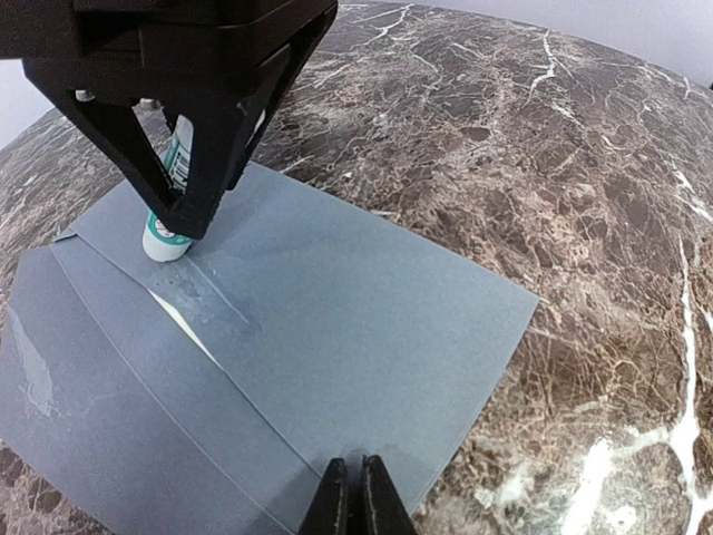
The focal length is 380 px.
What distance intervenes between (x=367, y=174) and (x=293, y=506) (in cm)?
14.4

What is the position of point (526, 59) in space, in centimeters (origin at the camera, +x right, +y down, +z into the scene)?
(15.3, -17.9, 26.9)

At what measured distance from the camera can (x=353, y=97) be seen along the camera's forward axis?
23.2cm

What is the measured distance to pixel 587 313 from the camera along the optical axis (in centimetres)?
12.1

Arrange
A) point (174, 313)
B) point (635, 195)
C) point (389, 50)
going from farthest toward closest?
point (389, 50) > point (635, 195) > point (174, 313)

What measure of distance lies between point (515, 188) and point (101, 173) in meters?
0.248

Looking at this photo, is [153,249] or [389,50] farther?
[389,50]

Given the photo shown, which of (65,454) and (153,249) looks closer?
(65,454)

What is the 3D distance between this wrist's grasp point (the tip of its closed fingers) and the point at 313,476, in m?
0.014

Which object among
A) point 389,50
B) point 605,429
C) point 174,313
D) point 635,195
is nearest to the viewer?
point 605,429

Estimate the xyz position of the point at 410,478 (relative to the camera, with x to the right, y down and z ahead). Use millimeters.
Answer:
(18, 58, 94)

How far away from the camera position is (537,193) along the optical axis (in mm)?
162

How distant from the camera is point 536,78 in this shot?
0.798ft

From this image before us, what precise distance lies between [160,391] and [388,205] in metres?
0.118

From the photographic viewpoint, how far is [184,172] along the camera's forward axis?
0.348 ft

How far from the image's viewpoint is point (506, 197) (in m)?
0.161

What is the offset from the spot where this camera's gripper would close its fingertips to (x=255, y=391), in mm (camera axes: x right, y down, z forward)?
(-31, -15, 22)

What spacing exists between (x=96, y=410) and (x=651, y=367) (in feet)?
0.660

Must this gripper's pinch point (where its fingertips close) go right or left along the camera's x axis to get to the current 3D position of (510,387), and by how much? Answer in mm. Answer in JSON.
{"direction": "right", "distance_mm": 49}

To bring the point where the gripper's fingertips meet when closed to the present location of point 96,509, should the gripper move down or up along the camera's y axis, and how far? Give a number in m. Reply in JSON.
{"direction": "down", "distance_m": 0.026}

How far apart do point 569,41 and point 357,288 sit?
38.1cm

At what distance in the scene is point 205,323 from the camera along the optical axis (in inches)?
5.19

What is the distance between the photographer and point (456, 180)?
0.172m

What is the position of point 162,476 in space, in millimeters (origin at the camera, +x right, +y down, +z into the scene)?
(-58, 65, 98)

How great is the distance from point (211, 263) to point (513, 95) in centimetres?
21.7

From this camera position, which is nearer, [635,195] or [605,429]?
[605,429]

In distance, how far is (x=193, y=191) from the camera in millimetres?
99
